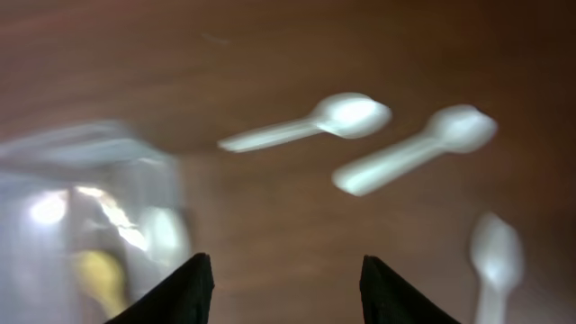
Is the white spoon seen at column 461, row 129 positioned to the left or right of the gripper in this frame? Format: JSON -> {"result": "right"}
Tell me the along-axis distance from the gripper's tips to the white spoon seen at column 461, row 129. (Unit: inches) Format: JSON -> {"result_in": 8.8}
